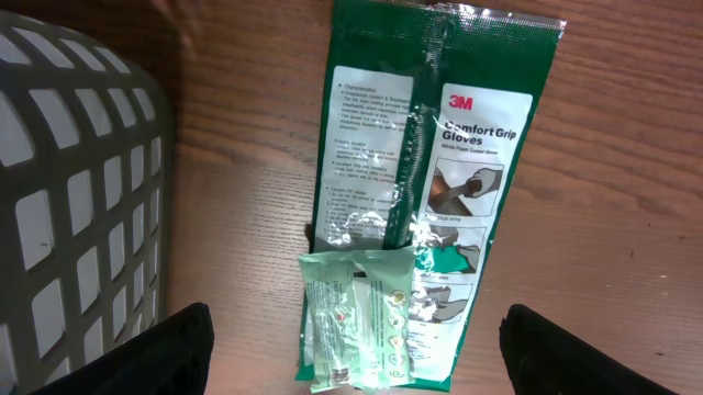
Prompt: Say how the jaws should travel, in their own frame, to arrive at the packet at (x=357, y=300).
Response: Right by 0.1 inches / down by 4.2 inches / forward by 4.9 inches

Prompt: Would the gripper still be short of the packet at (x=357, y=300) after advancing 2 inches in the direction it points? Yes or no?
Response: Yes

